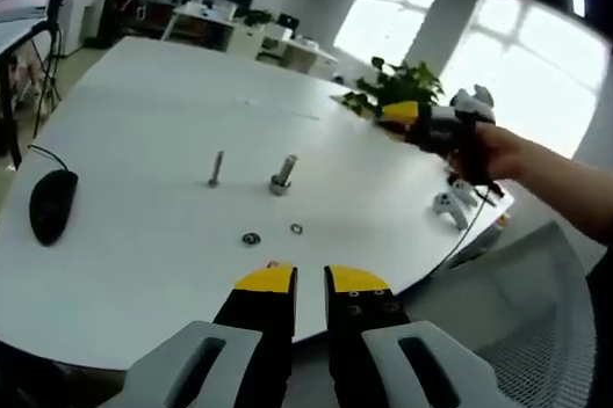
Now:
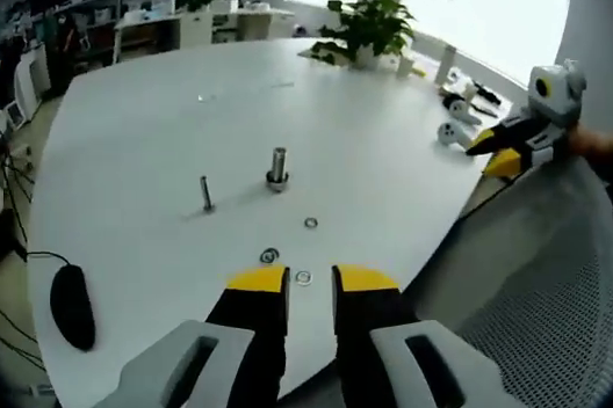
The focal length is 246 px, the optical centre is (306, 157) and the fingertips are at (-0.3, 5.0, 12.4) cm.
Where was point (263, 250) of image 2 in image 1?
[246, 232]
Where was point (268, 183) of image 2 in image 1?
[271, 184]
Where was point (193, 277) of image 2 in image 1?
[176, 231]
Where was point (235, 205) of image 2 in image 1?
[235, 191]
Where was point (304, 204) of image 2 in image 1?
[296, 212]
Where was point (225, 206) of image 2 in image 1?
[227, 188]
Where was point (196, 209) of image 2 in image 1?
[201, 180]
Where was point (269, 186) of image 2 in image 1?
[272, 187]
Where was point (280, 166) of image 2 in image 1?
[287, 171]
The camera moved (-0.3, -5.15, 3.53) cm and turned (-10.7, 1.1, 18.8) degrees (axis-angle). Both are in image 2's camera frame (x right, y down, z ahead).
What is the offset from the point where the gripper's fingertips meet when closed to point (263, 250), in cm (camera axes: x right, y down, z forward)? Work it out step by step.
In image 1: (246, 232)
Lens distortion: small
With the camera's turn undone = (246, 232) rotated by (10.7, -1.1, -18.8) degrees = (263, 200)
Disparity in y = 200 − 250 = -50 px
Pixels from centre = 200 − 157 = 43 px
Depth = (focal length × move down − pixels from centre × move ahead) ÷ disparity = (246 × (-5.15) − 43 × 3.53) ÷ (-50) = (-1266.9 − 151.79) ÷ (-50) = -1418.69 ÷ (-50) = 28.4 cm
Right of the camera ≈ -5.3 cm
Down from the camera ≈ 11.4 cm
From the fingertips = (right, down, depth) − fingertips = (-5.3, 11.4, 28.4) − (-0.3, 5.0, 12.4) = (-5.0, 6.4, 16.0) cm
Between the fingers? no
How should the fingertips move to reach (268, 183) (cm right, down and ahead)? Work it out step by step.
In image 1: (271, 184)
Lens distortion: small
With the camera's turn undone = (271, 184) rotated by (10.7, -1.1, -18.8) degrees = (270, 149)
Disparity in y = 149 − 183 = -34 px
Pixels from centre = 149 − 157 = -8 px
Depth = (focal length × move down − pixels from centre × move ahead) ÷ disparity = (246 × (-5.15) − (-8) × 3.53) ÷ (-34) = (-1266.9 − (-28.24)) ÷ (-34) = -1238.66 ÷ (-34) = 36.4 cm
Right of the camera = (x − centre x) × depth ÷ focal length = (268 − 306) × 36.4 ÷ 246 = -5.6 cm
Down from the camera = (y − centre y) × depth ÷ focal length = (183 − 157) × 36.4 ÷ 246 = 3.8 cm
From the fingertips = (right, down, depth) − fingertips = (-5.6, 3.8, 36.4) − (-0.3, 5.0, 12.4) = (-5.3, -1.2, 24.0) cm
Between the fingers? no
